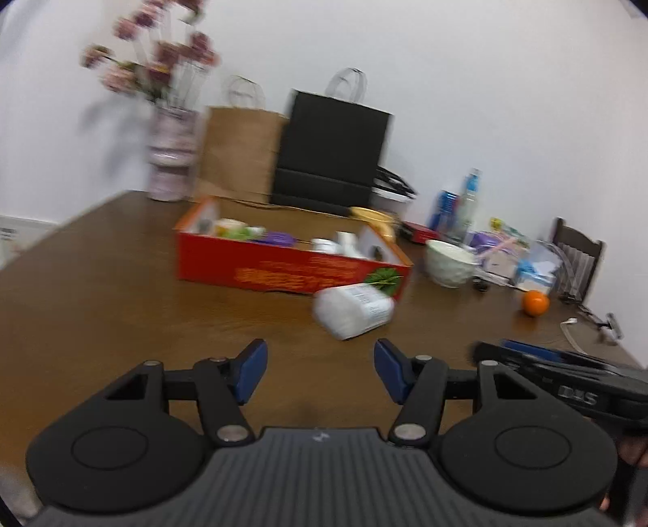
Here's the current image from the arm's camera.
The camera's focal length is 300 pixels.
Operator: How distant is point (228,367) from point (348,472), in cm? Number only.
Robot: 6.8
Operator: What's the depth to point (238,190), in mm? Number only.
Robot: 736
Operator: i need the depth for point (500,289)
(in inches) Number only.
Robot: 25.7
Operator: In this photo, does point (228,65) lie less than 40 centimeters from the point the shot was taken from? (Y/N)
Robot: N
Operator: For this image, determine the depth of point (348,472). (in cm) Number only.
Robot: 4.8
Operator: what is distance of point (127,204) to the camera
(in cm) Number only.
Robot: 62.2
